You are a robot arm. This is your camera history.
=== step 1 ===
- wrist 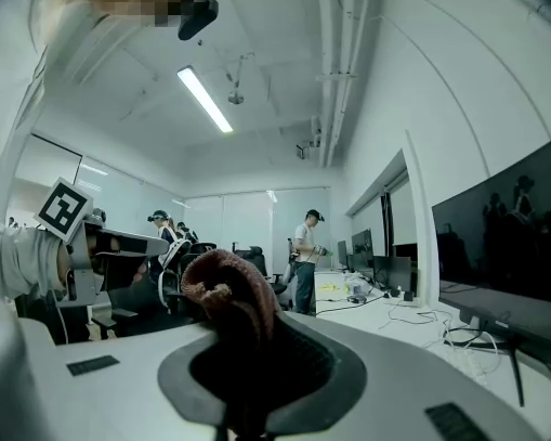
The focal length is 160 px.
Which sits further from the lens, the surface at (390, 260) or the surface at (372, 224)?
Measured from the camera, the farther of the surface at (372, 224) and the surface at (390, 260) is the surface at (372, 224).
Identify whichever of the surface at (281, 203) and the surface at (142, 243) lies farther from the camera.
From the camera's viewpoint, the farther of the surface at (281, 203) and the surface at (142, 243) is the surface at (281, 203).
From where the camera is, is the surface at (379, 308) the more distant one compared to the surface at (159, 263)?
No
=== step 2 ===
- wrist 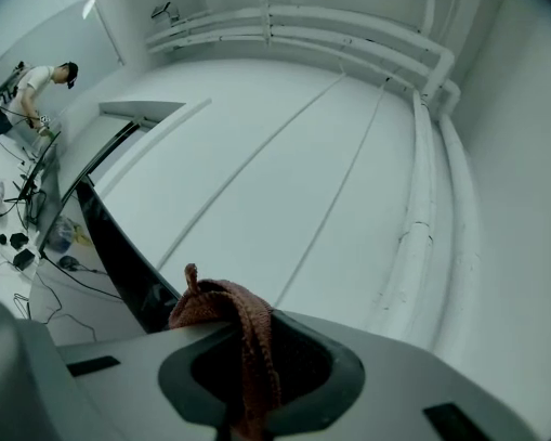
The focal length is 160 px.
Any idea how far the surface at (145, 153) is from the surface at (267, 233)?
The actual distance between the surface at (145, 153) and the surface at (267, 233) is close to 0.7 m.
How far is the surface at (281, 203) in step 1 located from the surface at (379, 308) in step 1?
The estimated distance from the surface at (379, 308) in step 1 to the surface at (281, 203) in step 1 is 2.8 m.
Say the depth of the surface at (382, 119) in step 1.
The surface at (382, 119) in step 1 appears at a camera distance of 1.3 m.
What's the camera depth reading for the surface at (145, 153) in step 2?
Seen from the camera, the surface at (145, 153) in step 2 lies at a depth of 0.6 m.
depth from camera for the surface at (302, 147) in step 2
The range from the camera to the surface at (302, 147) in step 2 is 0.6 m.
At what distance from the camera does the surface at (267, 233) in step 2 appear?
The surface at (267, 233) in step 2 lies at roughly 0.4 m from the camera.
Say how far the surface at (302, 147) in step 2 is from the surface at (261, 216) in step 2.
The surface at (302, 147) in step 2 and the surface at (261, 216) in step 2 are 0.3 m apart.
